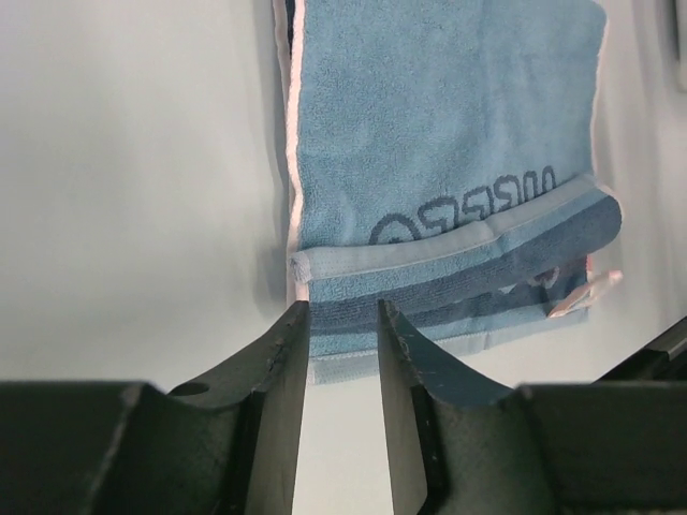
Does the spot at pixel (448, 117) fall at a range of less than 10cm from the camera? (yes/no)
no
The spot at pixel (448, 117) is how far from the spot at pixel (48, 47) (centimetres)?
19.4cm
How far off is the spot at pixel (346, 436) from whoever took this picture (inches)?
8.7in
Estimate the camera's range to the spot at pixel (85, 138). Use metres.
0.165m
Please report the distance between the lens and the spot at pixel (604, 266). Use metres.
0.345m
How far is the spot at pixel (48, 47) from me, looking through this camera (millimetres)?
160mm
